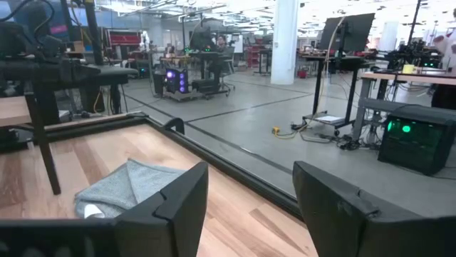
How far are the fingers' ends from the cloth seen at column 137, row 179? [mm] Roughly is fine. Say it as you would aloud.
Three hundred seventy millimetres
